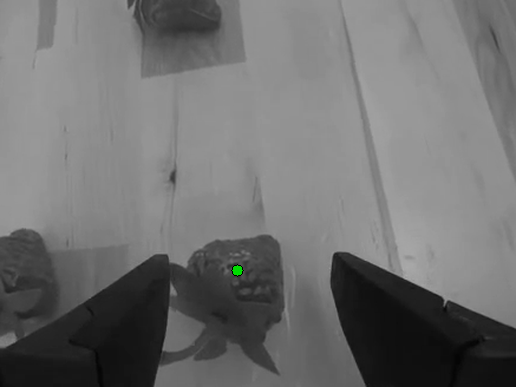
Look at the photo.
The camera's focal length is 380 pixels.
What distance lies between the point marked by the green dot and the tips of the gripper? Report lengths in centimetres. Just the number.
0.4

